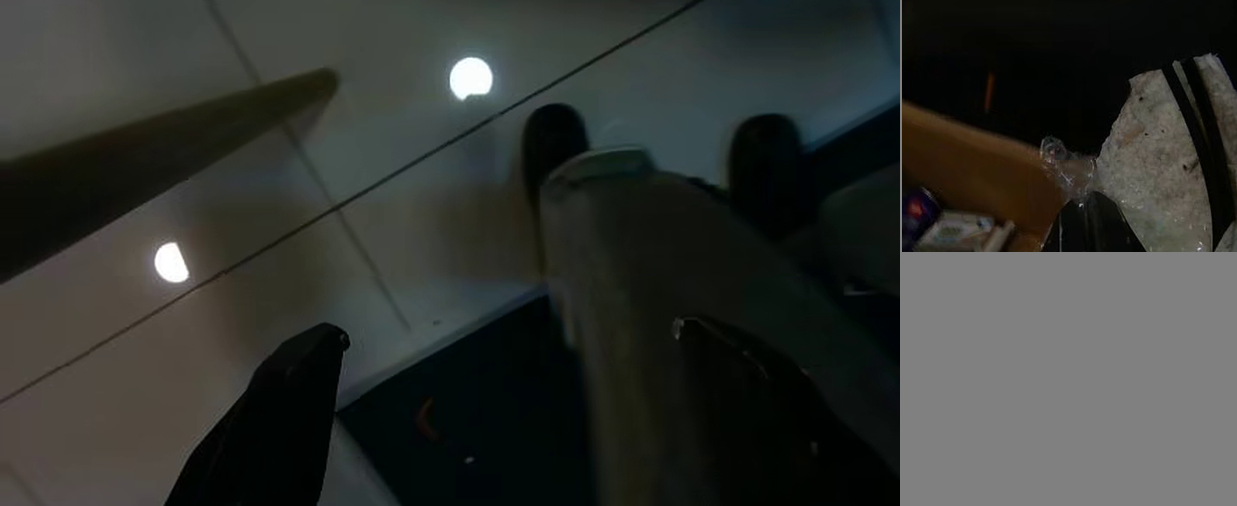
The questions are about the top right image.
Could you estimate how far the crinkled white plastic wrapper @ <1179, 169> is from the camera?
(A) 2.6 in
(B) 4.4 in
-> B
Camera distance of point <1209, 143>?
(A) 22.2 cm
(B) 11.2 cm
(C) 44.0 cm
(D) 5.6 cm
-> B
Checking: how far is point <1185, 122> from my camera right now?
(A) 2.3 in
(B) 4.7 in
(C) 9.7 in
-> B
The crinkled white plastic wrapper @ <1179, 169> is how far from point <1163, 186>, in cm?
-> 0.7 cm.
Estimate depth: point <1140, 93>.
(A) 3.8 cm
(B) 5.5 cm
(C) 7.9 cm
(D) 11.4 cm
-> D
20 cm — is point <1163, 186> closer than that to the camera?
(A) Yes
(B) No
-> A
